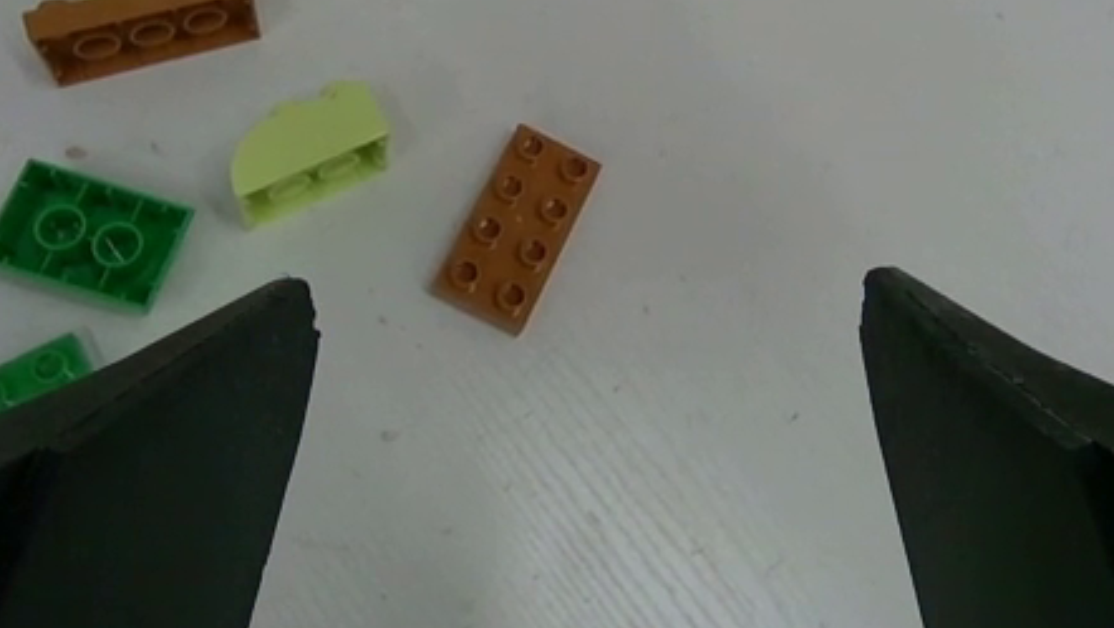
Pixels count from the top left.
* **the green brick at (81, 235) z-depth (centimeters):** 27
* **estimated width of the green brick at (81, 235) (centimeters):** 5
